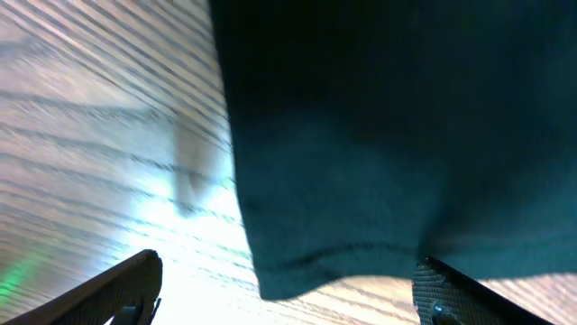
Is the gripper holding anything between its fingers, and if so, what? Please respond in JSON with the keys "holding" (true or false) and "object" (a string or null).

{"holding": false, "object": null}

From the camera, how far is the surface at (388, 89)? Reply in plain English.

I'd say 0.079 metres.

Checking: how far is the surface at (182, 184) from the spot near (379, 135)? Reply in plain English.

Close to 0.066 metres.

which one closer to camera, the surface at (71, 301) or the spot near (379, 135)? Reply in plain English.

It's the surface at (71, 301).

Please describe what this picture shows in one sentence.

A dark piece of fabric lies on a light surface with a wood-grain pattern, with the black tips of a gripper visible at the bottom corners.

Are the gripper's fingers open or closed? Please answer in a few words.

They are open.

